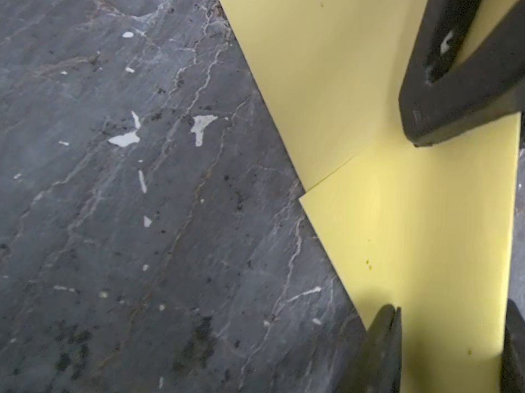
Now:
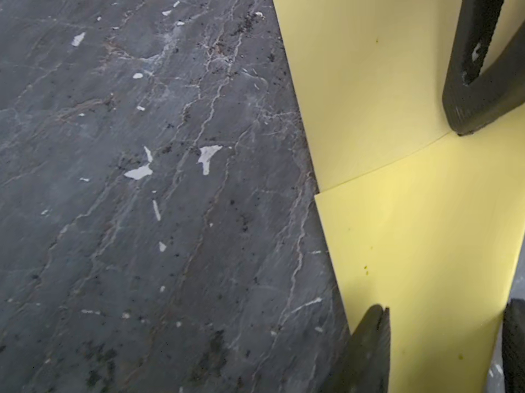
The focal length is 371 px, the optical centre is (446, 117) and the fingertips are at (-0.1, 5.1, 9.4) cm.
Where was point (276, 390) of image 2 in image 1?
[267, 386]
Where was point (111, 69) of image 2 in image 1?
[99, 26]
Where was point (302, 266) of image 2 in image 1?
[300, 251]
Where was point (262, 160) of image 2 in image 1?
[261, 134]
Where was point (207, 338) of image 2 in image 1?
[193, 324]
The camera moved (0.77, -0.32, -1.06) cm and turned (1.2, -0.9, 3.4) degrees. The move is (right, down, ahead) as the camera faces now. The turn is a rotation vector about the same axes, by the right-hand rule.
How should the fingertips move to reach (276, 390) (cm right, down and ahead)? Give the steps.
Match in image 1: (267, 386)
Lens distortion: small, but non-square pixels can throw off triangulation
Estimated depth: about 10.7 cm
Right of the camera: about -4.9 cm
Down from the camera: about 7.4 cm
From the fingertips = (right, down, depth) - fingertips = (-4.9, 7.4, 10.7) - (-0.1, 5.1, 9.4) = (-4.8, 2.3, 1.3) cm
Would closing now pinch that exact spot? no
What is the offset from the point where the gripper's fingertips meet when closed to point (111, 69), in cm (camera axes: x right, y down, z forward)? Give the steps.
Match in image 1: (99, 26)
Lens distortion: small, but non-square pixels can throw off triangulation
Estimated depth: about 15.6 cm
Right of the camera: about -14.2 cm
Down from the camera: about -1.9 cm
From the fingertips = (right, down, depth) - fingertips = (-14.2, -1.9, 15.6) - (-0.1, 5.1, 9.4) = (-14.1, -7.0, 6.2) cm
Would closing now pinch that exact spot? no
